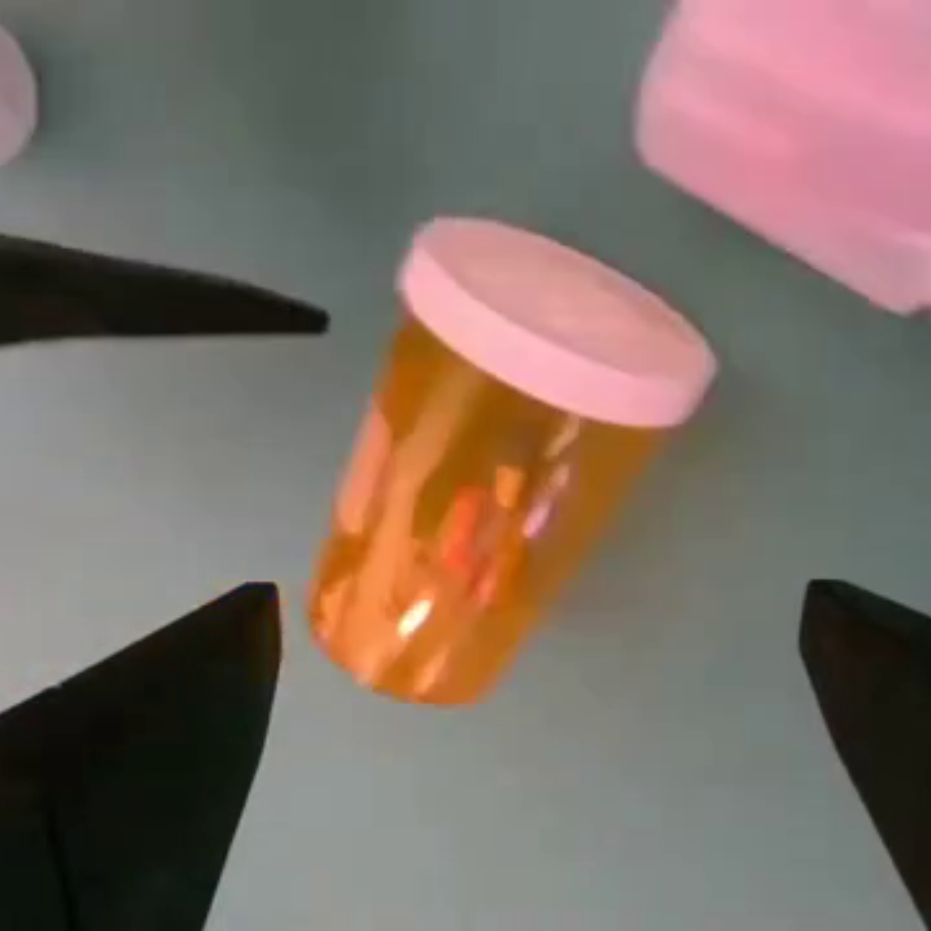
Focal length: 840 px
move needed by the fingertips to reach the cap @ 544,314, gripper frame Right 0.0 inches / up 1.4 inches / forward 0.5 inches.
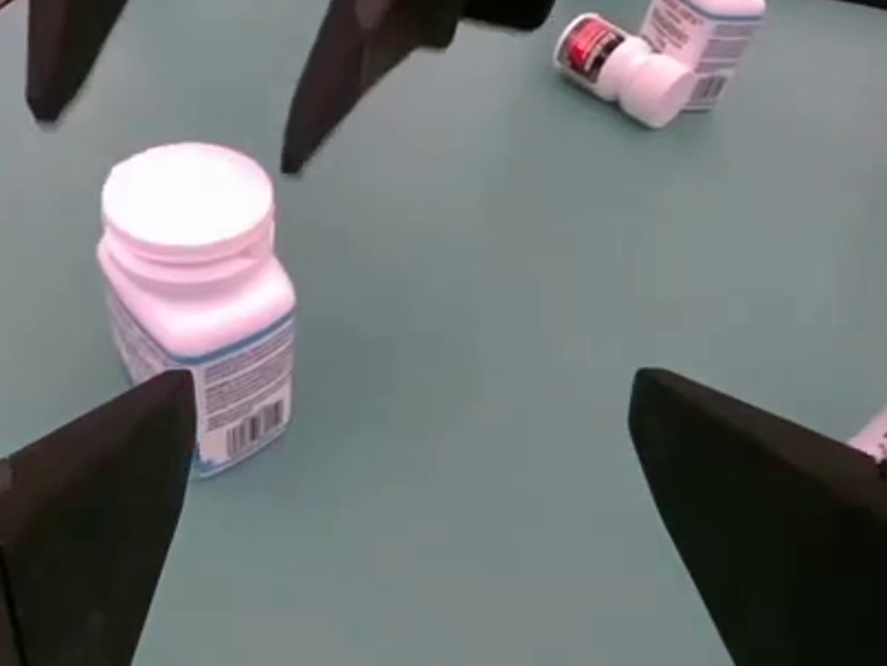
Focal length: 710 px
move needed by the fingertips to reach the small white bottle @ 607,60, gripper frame Right 4.9 inches / up 1.2 inches / forward 11.1 inches.
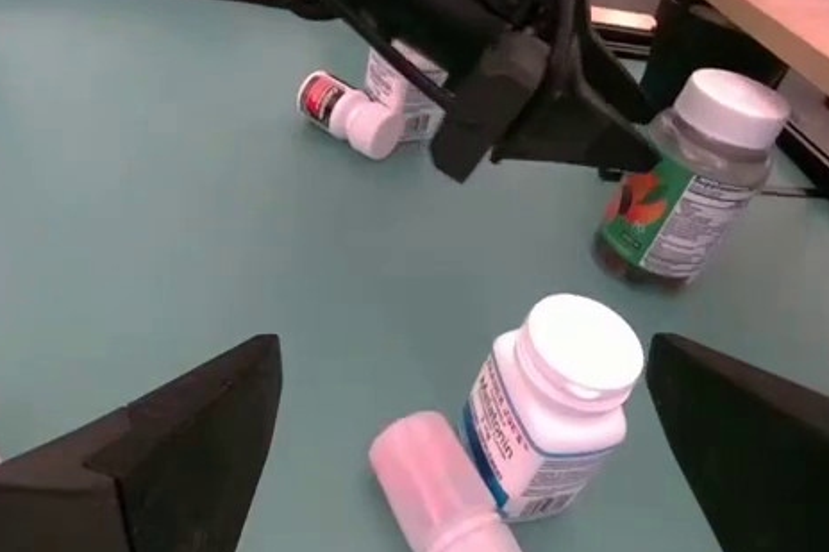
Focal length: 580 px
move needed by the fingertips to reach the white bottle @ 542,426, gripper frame Right 1.3 inches / down 2.3 inches / forward 2.2 inches.
